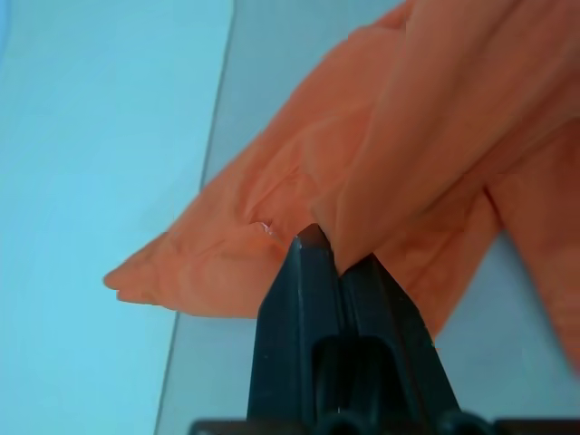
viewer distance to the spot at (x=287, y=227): 13 centimeters
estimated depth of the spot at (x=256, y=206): 15 centimeters
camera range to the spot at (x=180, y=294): 16 centimeters
